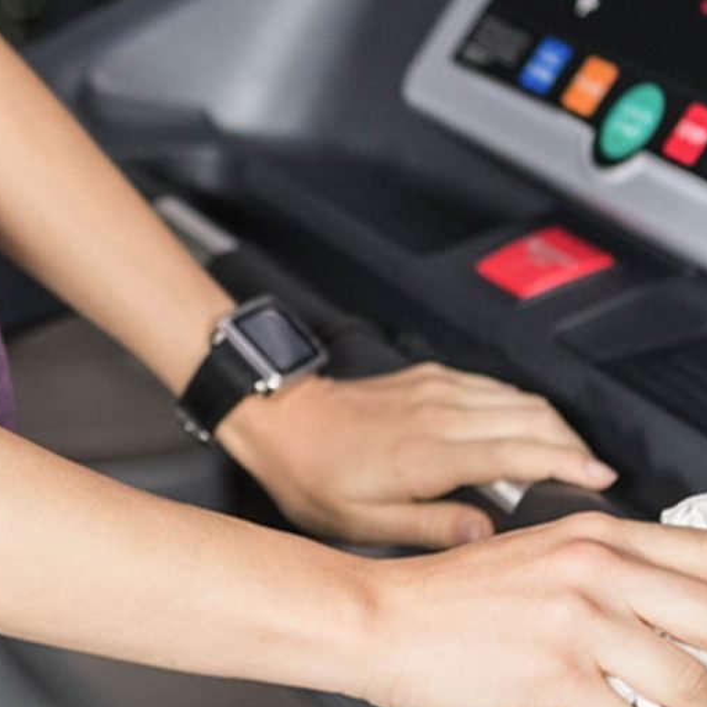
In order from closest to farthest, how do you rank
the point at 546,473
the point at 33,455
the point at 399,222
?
the point at 33,455 → the point at 546,473 → the point at 399,222

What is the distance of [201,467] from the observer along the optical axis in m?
1.65

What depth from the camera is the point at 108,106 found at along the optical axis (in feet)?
4.92

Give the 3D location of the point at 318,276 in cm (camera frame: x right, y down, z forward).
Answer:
(-2, -5, 136)

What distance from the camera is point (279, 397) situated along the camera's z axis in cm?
116

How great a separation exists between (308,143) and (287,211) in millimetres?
112

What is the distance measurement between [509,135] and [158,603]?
0.59 m

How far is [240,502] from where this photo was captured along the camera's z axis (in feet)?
4.43

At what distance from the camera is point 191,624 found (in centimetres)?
81

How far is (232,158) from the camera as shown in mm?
1464

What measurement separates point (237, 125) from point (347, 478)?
464mm

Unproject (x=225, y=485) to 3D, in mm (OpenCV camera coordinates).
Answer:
(-91, 94, 1589)

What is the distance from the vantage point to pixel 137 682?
1.87 metres

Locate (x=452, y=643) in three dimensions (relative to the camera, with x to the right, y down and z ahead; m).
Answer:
(0.04, 0.11, 0.83)

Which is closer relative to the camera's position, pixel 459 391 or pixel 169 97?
pixel 459 391

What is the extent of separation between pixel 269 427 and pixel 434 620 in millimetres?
340

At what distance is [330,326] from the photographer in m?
1.25

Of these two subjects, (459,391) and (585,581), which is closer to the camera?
(585,581)

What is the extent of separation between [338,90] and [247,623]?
2.43 feet

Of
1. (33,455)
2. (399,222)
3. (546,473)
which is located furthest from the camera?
(399,222)

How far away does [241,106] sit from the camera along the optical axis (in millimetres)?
1520

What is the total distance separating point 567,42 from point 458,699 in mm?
597

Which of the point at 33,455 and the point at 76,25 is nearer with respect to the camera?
the point at 33,455
